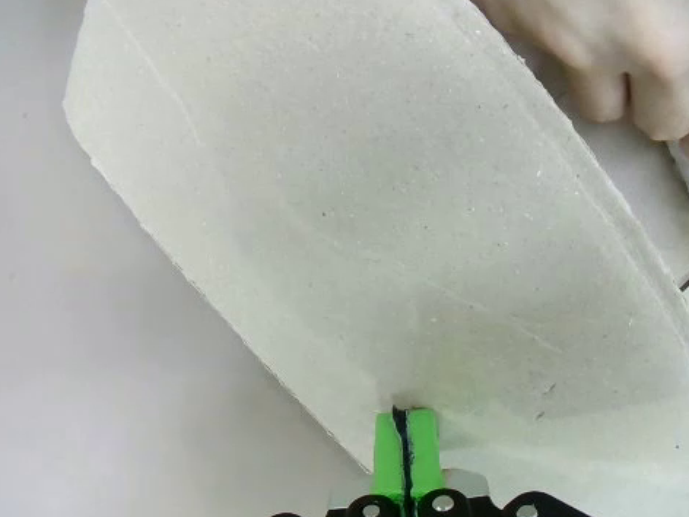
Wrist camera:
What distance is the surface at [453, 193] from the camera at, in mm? 107mm.
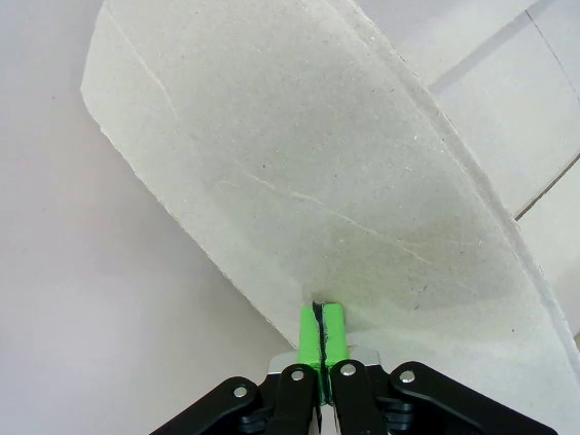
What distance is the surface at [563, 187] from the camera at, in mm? 190mm.
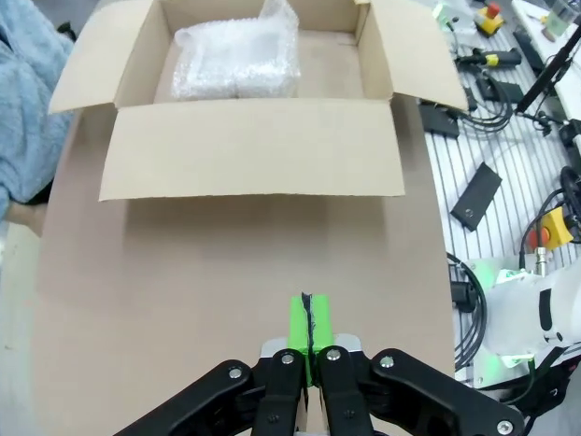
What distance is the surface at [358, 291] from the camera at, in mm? 411mm.
